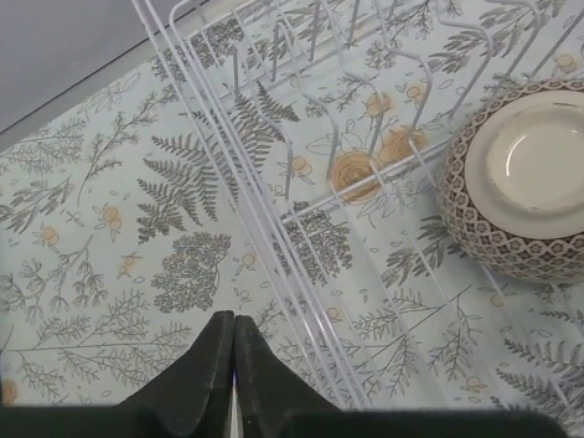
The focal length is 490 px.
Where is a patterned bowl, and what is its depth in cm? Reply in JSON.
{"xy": [541, 175], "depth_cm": 23.3}
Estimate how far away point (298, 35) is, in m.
0.382
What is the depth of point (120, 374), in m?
0.369
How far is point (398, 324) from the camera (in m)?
0.328
